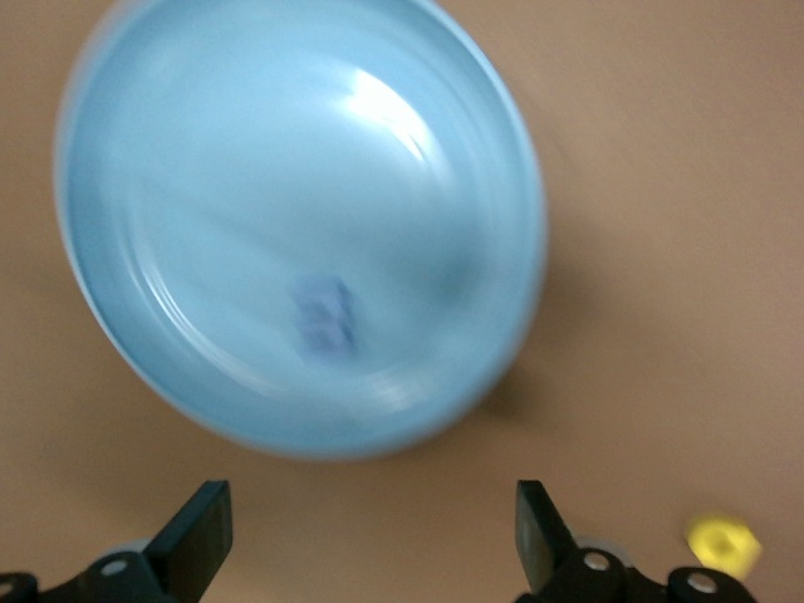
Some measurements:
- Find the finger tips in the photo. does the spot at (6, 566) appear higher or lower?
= lower
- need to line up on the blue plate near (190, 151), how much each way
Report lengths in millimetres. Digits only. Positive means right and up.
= -81, +124
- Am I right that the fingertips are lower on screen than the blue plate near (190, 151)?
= yes
